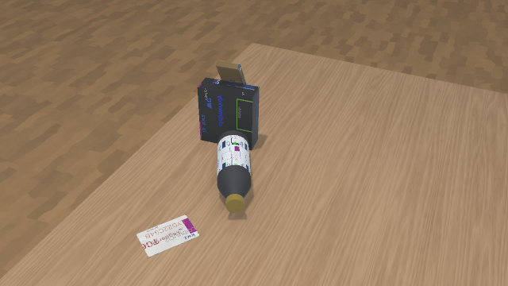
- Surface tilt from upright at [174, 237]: 90 deg
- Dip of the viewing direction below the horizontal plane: 36 deg
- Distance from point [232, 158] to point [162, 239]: 18.0 cm
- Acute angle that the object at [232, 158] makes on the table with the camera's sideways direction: 87 deg
